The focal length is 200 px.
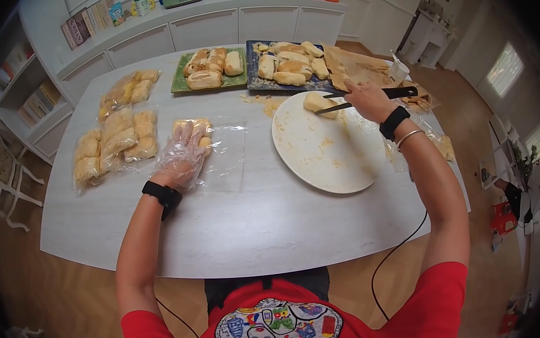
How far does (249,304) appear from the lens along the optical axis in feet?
1.083

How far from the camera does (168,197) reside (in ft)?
1.050

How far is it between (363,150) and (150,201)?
1.653 ft

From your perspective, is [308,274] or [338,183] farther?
[308,274]

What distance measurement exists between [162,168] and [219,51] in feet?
1.471

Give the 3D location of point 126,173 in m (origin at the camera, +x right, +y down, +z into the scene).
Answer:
(-0.362, 0.006, 0.399)

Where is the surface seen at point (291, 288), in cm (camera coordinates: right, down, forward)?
(6.2, 31.9, 45.3)

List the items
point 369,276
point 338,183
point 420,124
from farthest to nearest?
1. point 369,276
2. point 420,124
3. point 338,183

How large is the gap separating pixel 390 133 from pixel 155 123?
1.793 feet

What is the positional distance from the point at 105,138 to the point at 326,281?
781 millimetres

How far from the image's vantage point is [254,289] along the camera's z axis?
421 millimetres

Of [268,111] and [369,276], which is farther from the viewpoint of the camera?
[369,276]

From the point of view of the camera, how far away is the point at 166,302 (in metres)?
0.770

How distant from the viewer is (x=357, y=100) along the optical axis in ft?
1.133

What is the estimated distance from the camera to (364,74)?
65.3 cm

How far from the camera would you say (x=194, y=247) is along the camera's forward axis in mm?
351

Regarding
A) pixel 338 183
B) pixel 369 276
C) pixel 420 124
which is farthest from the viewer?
pixel 369 276

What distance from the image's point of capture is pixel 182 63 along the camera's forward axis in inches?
22.57

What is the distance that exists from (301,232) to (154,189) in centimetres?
29.3

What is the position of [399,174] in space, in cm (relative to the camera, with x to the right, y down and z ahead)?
(36.7, 1.2, 46.9)

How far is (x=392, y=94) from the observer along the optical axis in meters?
0.302

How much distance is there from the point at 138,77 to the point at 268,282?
75.4 cm

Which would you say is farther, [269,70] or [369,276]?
[369,276]
